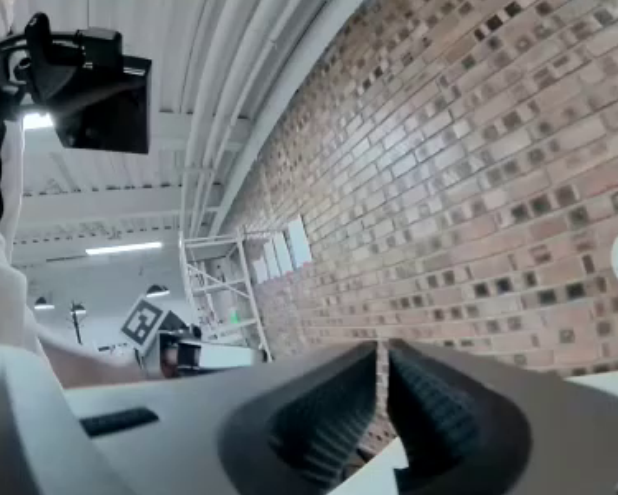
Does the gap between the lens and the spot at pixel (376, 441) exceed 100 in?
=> No.
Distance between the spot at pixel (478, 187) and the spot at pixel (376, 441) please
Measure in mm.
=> 1494 mm.
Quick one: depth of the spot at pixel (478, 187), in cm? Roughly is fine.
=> 59 cm.
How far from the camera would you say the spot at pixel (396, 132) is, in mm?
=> 822 mm.
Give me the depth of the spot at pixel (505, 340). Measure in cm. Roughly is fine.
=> 58 cm.
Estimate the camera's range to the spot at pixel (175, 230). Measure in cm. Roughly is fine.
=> 428 cm.
